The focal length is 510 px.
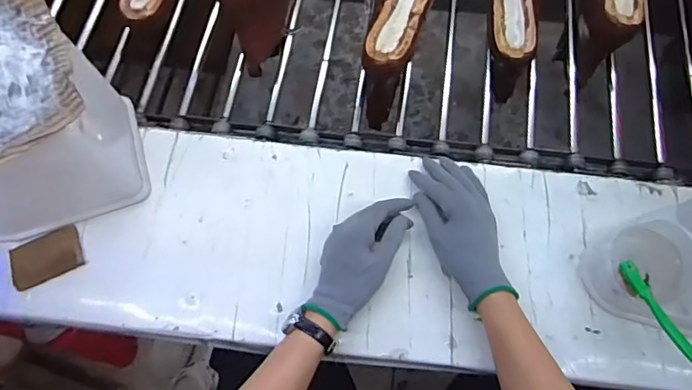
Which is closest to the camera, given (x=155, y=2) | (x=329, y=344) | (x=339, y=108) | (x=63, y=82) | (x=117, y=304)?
(x=63, y=82)

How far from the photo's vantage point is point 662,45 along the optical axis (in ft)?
2.448

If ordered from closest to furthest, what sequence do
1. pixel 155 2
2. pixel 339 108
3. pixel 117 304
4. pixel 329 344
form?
pixel 329 344, pixel 117 304, pixel 155 2, pixel 339 108

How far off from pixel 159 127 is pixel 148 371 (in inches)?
33.70

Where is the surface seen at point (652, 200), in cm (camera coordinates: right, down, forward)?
(36.7, 0.6, 59.1)

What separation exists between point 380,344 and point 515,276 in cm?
16.9

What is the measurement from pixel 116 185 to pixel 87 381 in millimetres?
886

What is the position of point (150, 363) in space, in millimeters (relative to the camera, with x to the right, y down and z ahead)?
(-474, 405, 1292)

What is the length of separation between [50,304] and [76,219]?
0.308ft

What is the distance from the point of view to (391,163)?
614 mm

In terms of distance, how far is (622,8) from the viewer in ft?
2.073

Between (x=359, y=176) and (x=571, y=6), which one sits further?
(x=571, y=6)

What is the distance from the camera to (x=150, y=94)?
2.268ft

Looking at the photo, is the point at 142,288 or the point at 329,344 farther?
the point at 142,288

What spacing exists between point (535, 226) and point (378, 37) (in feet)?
0.994

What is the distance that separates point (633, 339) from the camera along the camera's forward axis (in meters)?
0.539

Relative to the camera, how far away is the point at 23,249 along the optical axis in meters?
0.577

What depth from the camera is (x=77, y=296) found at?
579 mm

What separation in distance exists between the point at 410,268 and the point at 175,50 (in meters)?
0.447

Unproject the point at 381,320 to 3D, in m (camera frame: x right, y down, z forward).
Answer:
(0.040, 0.135, 0.561)

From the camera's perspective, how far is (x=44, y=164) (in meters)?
0.598

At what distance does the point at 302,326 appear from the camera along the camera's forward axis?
1.645 ft

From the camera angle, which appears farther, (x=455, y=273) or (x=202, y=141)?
(x=202, y=141)
